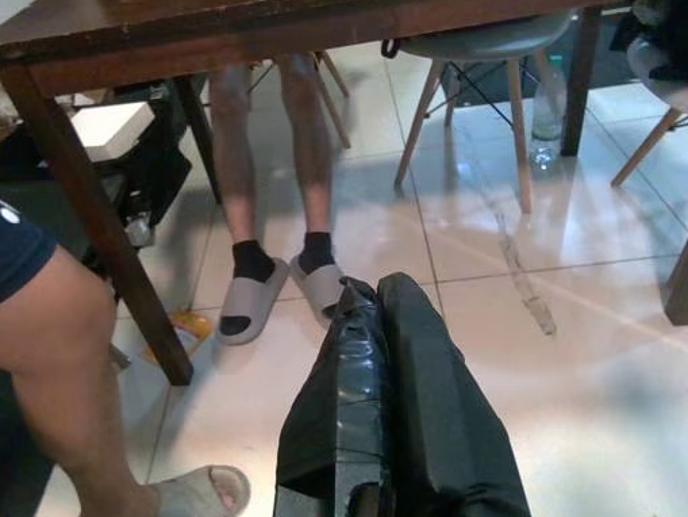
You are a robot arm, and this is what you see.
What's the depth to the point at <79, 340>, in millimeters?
566 mm.
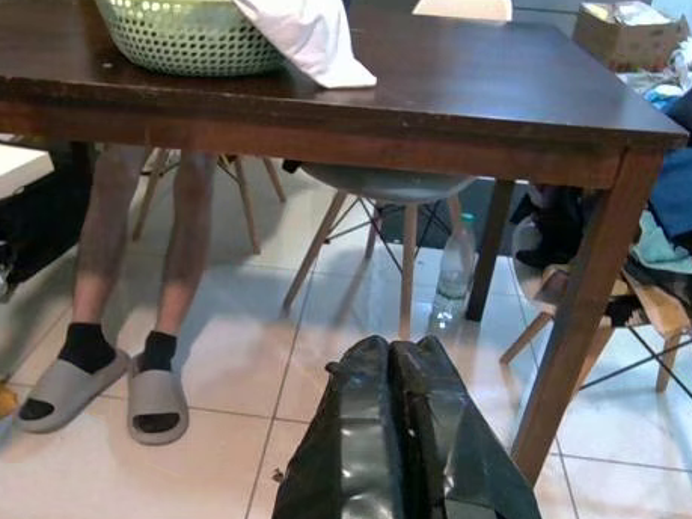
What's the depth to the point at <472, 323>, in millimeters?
1554 mm.
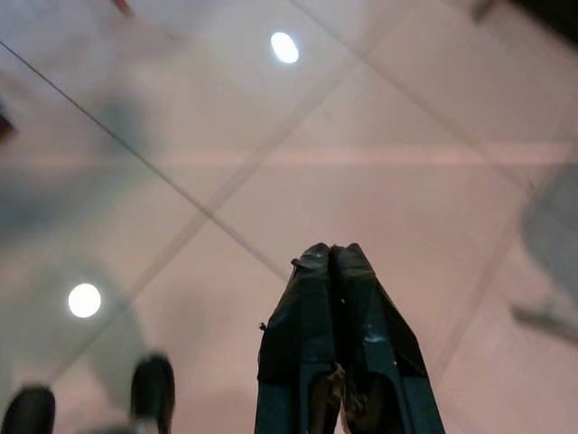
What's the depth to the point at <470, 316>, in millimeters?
842 mm.
